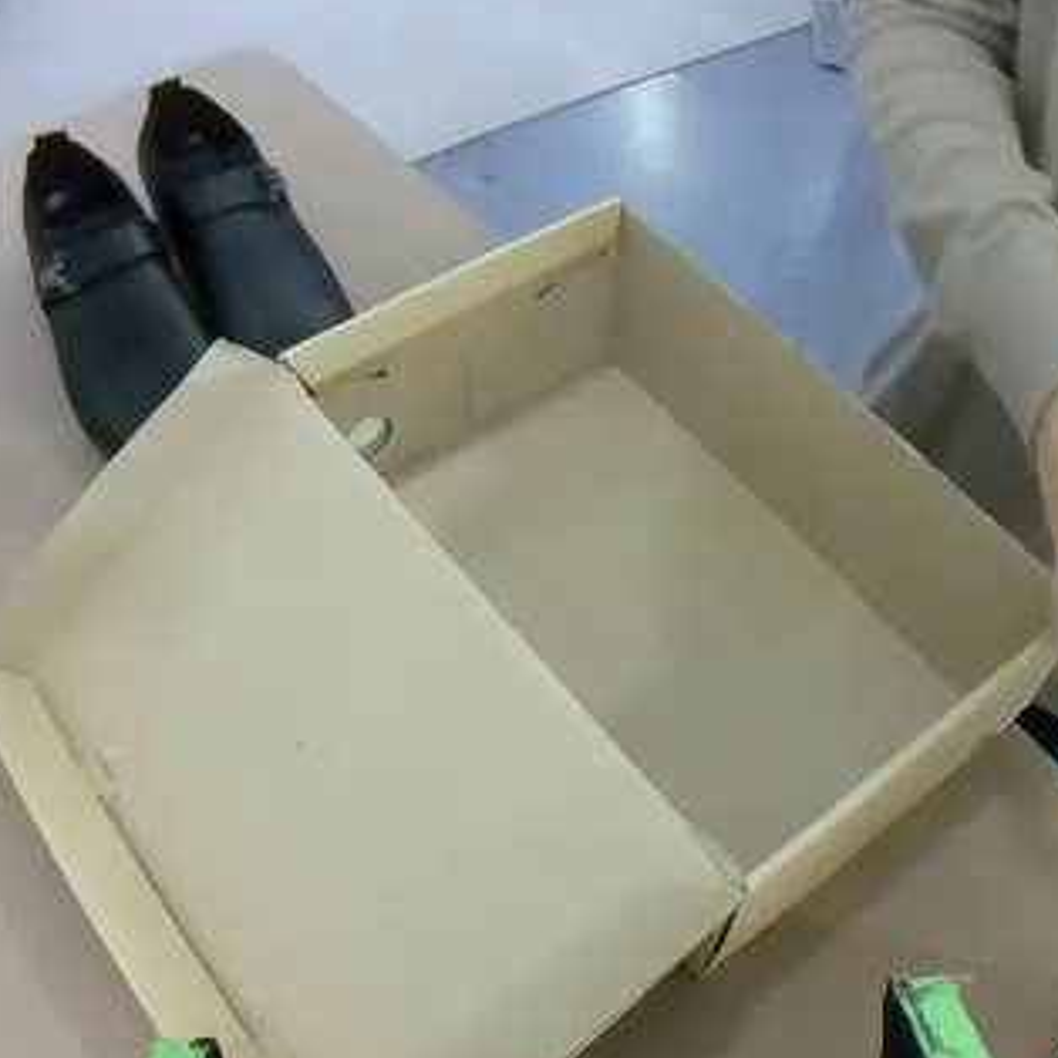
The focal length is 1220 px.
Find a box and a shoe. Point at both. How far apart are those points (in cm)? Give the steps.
Box: pixel (486, 648), depth ≈ 47.4 cm
Shoe: pixel (254, 267), depth ≈ 67.9 cm
Gap in the image plane ≈ 26.8 cm
Depth gap = 67.9 − 47.4 = 20.5 cm
Total distance = √(gap in the image plane² + depth gap²) = √(26.8² + 20.5²) = 33.7 cm
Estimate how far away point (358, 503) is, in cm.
51.0
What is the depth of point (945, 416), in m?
0.68
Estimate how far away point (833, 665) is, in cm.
61.5
